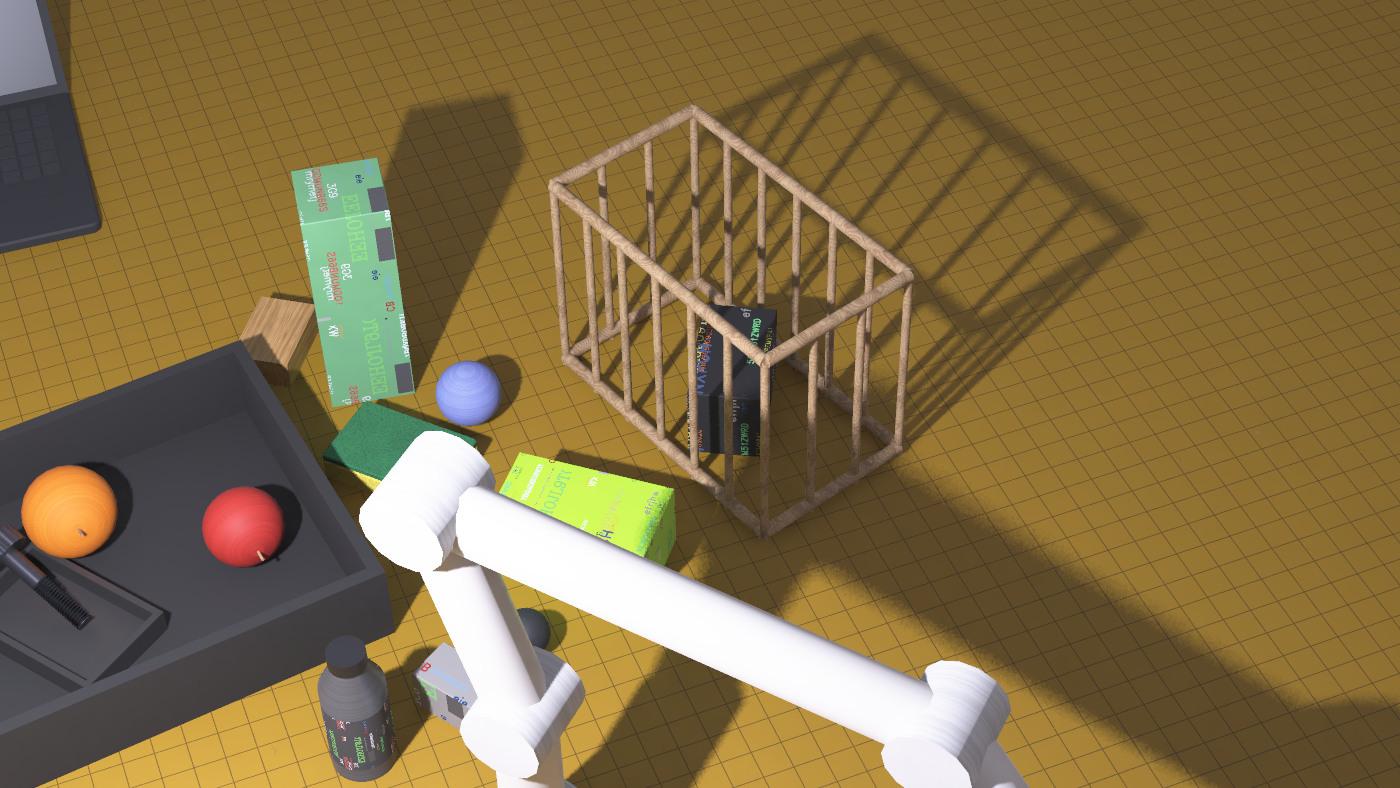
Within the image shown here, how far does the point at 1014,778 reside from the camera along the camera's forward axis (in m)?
1.589

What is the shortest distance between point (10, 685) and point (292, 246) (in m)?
0.539

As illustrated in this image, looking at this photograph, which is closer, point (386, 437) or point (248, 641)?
point (248, 641)

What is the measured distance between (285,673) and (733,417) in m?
0.429

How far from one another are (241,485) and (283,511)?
0.049 metres

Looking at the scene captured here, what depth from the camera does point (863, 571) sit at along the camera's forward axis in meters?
2.018

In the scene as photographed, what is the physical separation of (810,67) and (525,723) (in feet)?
3.269

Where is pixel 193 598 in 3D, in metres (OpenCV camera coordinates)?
(-0.412, 0.166, 2.004)

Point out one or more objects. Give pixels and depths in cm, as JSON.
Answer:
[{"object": "bottle", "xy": [356, 712], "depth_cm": 181.8}, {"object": "bolt", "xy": [38, 578], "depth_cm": 197.2}]

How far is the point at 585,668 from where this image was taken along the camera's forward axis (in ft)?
6.406

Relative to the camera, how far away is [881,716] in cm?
157.7

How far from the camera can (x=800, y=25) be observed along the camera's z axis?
99.47 inches

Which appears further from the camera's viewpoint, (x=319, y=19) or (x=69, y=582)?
(x=319, y=19)

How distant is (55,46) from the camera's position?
2435 millimetres

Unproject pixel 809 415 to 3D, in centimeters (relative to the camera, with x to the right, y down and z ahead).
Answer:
(8.8, 1.7, 198.1)

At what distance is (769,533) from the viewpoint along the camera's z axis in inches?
80.14

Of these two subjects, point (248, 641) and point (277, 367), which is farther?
point (277, 367)

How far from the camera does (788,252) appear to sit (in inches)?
90.07
